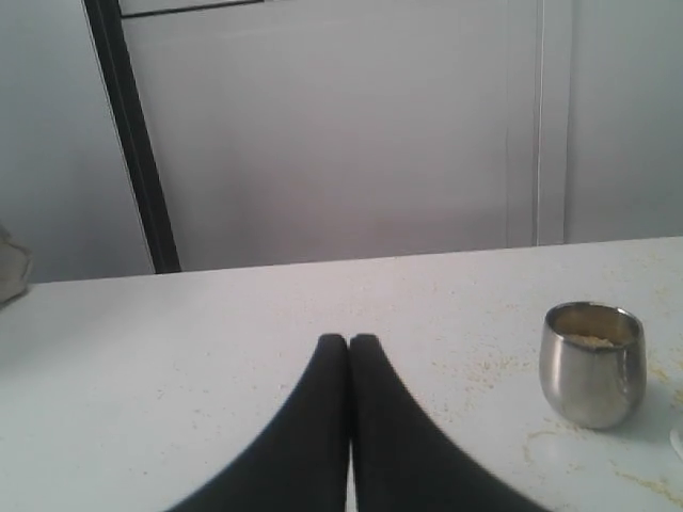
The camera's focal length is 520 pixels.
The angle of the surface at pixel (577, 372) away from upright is 7°.
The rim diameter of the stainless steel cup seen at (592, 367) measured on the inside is 6 centimetres.
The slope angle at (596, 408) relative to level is 90°.
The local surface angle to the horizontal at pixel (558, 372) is 84°.
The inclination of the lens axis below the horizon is 23°.
